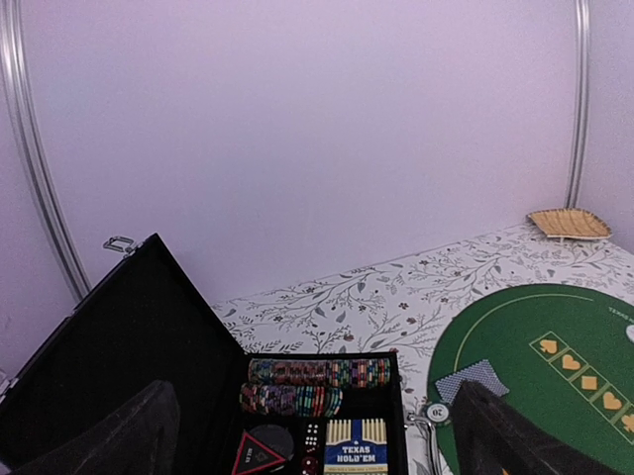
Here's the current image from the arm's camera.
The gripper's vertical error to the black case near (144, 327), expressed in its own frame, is 0.13 m down.
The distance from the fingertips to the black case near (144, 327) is 0.28 m.
